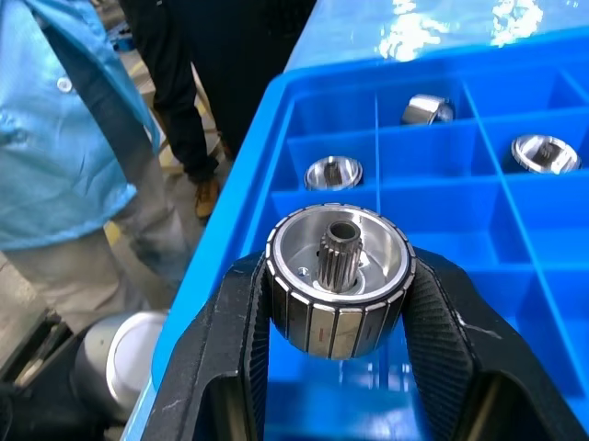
range to the metal roller (millimeters) ... 79
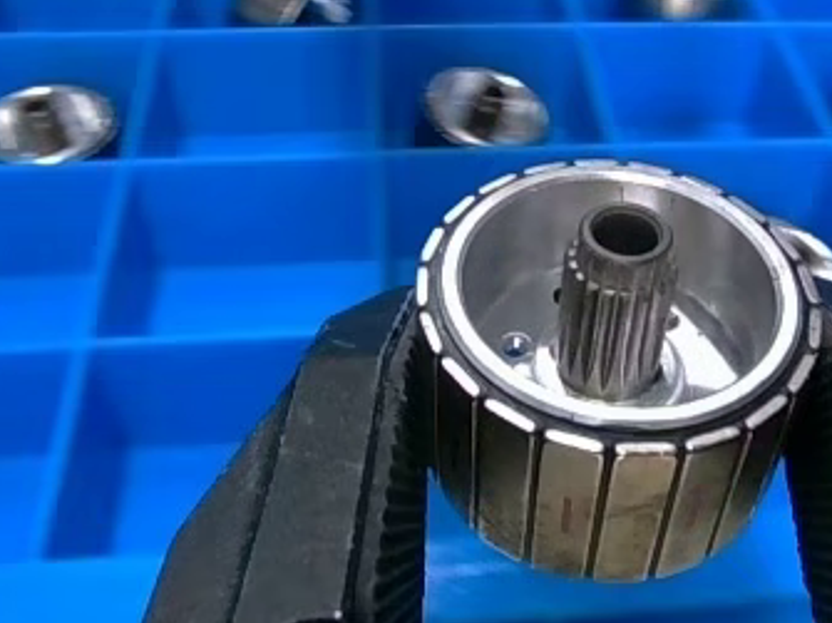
range to the metal rollers (millimeters) ... 83
